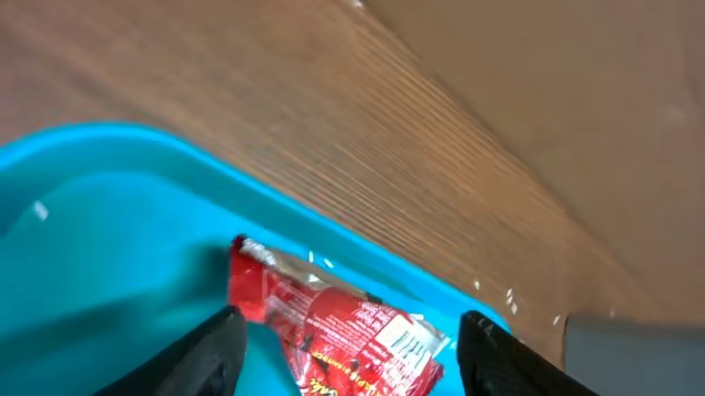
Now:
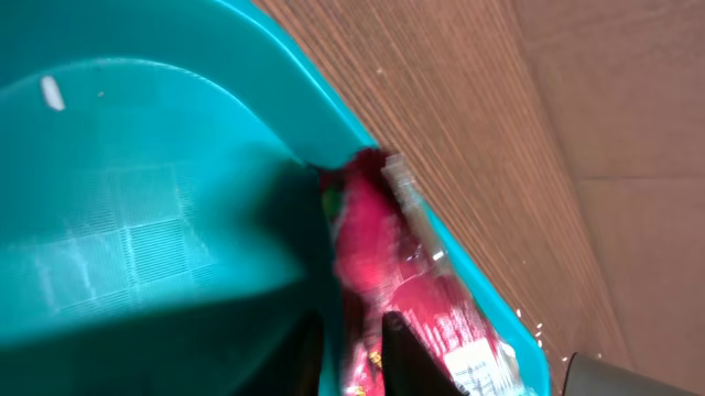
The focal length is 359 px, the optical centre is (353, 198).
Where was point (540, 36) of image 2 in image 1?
[426, 53]
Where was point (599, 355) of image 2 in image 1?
[612, 311]
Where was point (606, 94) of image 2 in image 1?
[499, 81]
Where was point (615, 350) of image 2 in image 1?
[638, 306]
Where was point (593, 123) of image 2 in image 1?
[503, 106]
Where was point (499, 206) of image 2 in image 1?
[426, 198]
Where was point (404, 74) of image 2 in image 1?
[294, 122]
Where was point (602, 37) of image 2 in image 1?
[470, 41]
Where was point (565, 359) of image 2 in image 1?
[558, 320]
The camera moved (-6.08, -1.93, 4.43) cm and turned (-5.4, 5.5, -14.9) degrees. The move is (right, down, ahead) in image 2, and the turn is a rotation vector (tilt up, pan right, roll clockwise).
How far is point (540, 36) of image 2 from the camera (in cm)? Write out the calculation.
Same point in image 1: (426, 53)
Lens distortion: small
Corrected for the turn = (426, 53) rotated by (5.4, -5.5, 14.9) degrees = (433, 36)
Shift in x = 433 - 540 = -107 px
Pixels from centre = 433 - 353 = 80 px
Depth = (focal length * move right - pixels from centre * move ahead) / shift = (359 * (-6.08) - 80 * 4.43) / (-107) = (-2182.72 - 354.4) / (-107) = -2537.12 / (-107) = 23.7 cm
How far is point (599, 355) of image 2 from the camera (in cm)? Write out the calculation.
Same point in image 1: (612, 311)
Lens distortion: small
Corrected for the turn = (612, 311) rotated by (5.4, -5.5, 14.9) degrees = (527, 323)
Shift in x = 527 - 599 = -72 px
Pixels from centre = 527 - 353 = 174 px
Depth = (focal length * move right - pixels from centre * move ahead) / shift = (359 * (-6.08) - 174 * 4.43) / (-72) = (-2182.72 - 770.82) / (-72) = -2953.54 / (-72) = 41.0 cm
